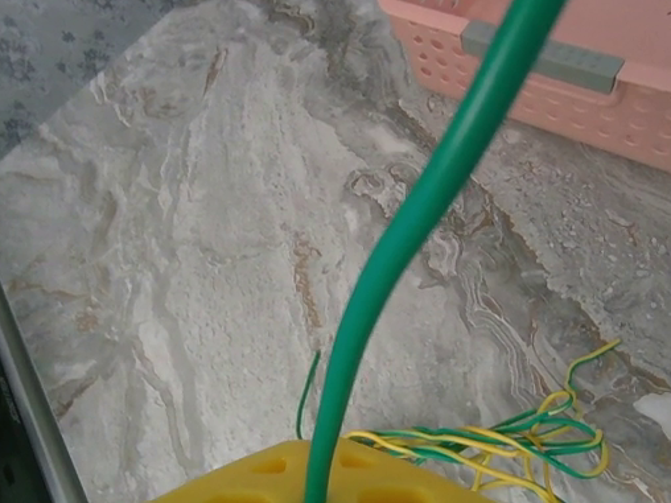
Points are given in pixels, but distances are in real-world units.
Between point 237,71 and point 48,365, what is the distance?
0.284 meters

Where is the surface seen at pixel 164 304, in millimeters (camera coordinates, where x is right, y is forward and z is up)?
(-124, 366, -38)

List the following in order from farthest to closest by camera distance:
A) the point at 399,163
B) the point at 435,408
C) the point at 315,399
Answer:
the point at 399,163 → the point at 315,399 → the point at 435,408

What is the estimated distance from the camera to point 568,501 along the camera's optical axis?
0.814 ft

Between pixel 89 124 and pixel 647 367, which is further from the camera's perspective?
pixel 89 124

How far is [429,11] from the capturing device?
0.291 metres

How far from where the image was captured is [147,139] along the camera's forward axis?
44.4 centimetres

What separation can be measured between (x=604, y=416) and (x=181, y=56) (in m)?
0.440

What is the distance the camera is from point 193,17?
495 mm

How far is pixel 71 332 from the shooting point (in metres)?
0.382

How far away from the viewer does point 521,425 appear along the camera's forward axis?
0.792 feet

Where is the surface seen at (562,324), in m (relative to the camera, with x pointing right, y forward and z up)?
(0.122, 0.283, -0.039)

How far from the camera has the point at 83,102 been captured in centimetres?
49.4

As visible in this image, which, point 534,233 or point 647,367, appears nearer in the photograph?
point 647,367

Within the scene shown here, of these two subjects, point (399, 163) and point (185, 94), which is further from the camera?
point (185, 94)

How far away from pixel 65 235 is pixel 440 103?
32.1 cm

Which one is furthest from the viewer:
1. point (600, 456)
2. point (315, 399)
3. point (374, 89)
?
point (374, 89)

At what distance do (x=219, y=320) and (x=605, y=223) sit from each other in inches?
9.60

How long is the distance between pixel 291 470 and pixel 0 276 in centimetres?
45.5

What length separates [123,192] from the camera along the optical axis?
42.7 centimetres

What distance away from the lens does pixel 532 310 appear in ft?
0.952

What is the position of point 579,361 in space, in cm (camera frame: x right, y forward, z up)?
(12.5, 26.9, -5.7)

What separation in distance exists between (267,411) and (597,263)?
20.8 centimetres
